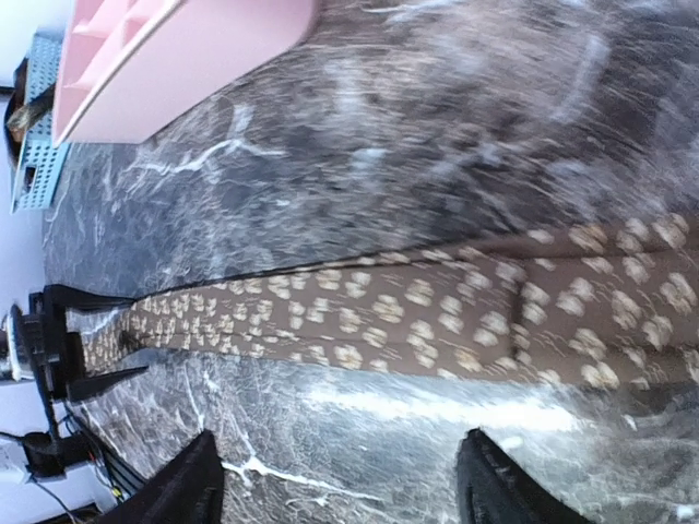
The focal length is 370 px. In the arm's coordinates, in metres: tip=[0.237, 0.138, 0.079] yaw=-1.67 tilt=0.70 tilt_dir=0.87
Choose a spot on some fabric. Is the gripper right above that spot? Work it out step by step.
Fabric: at (591, 305)
Spot straight below the gripper: (433, 376)
Offset right in the picture ≈ 0.062 m
Offset up in the picture ≈ 0.035 m
Picture right, in the arm's axes = (cos(yaw), sin(yaw)) = (cos(-1.67), sin(-1.67)) = (-0.099, -0.995)
Picture up, in the arm's axes = (-sin(yaw), cos(yaw)) = (0.995, -0.099)
Move = offset right * picture right + offset up * picture up = 0.062 * (-0.099, -0.995) + 0.035 * (0.995, -0.099) = (0.029, -0.065) m
Goal = tip + move = (0.237, 0.138) + (0.029, -0.065) = (0.266, 0.073) m
Length of the move = sqrt(0.029^2 + (-0.065)^2) = 0.071 m
Lined up (within 0.02 m)? 0.071 >= 0.02, so no
